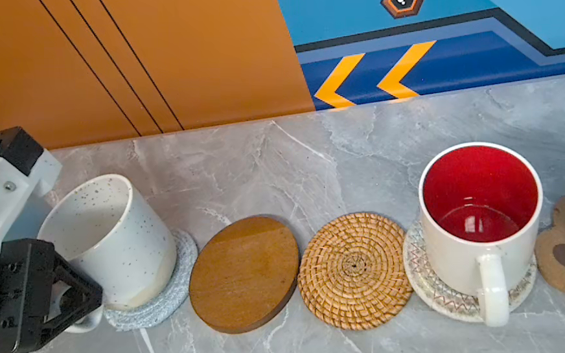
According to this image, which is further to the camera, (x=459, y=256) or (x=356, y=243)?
(x=356, y=243)

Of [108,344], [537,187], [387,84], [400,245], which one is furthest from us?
[387,84]

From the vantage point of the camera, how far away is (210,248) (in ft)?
1.507

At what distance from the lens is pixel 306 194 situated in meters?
0.473

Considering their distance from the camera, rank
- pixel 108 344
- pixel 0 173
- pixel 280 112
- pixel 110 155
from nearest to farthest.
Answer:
pixel 0 173 < pixel 108 344 < pixel 280 112 < pixel 110 155

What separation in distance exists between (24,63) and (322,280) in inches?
19.15

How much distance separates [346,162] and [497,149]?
19.0 centimetres

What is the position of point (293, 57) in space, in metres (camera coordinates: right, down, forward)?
(0.017, -0.138, 0.529)

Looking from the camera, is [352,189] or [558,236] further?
[352,189]

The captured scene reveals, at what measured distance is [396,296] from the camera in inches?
14.33

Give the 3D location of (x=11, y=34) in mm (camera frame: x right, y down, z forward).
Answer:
(-334, -170, 579)

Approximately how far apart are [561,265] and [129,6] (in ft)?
1.655

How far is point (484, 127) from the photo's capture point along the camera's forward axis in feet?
1.450

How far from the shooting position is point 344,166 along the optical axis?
478 mm

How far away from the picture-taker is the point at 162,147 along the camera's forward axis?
2.004 feet

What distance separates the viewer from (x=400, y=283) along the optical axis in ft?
1.209

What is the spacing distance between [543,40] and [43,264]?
19.96 inches

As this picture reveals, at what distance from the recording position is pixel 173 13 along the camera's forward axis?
20.15 inches

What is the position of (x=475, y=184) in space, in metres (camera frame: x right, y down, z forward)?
(0.161, 0.006, 0.348)

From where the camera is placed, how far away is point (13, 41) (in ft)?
1.921

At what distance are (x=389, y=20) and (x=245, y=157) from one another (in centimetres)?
22.8

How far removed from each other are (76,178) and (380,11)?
17.91 inches
